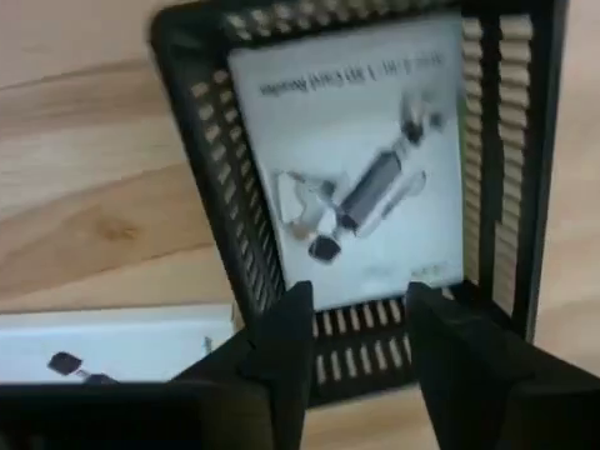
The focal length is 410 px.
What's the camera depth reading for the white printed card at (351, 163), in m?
Roughly 0.209 m.

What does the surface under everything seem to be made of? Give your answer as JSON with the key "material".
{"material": "wood"}

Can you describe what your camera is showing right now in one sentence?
A black slatted plastic basket holding a white printed box or card sits on a wooden surface, with another white printed item at the lower left and dark gripper fingers at the bottom.

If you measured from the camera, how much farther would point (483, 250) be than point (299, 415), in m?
Point (483, 250) is 0.132 m farther back.

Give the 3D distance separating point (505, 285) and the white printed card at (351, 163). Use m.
My estimate is 0.099 m.

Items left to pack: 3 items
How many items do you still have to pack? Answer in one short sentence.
I still have 3 items to pack.

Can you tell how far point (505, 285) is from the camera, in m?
Depth: 0.194 m.

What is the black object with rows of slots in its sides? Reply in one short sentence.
It is a basket.

